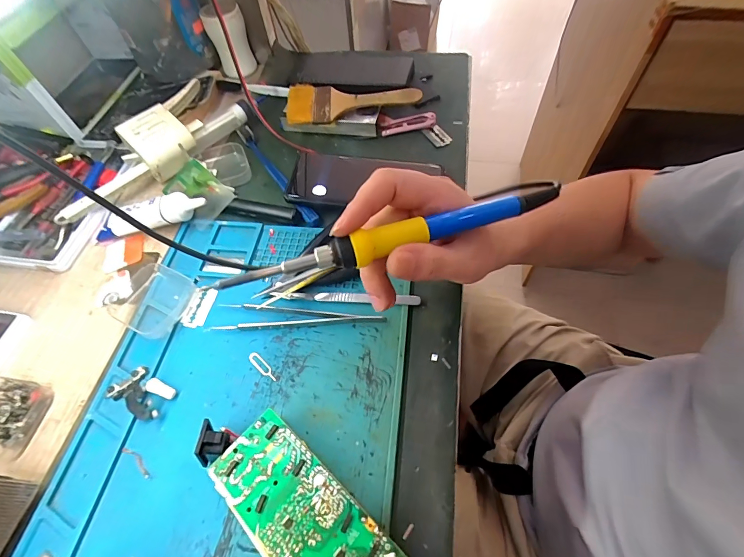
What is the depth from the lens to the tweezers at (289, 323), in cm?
33.0
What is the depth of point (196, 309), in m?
0.344
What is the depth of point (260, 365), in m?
0.311
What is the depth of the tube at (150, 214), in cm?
39.5
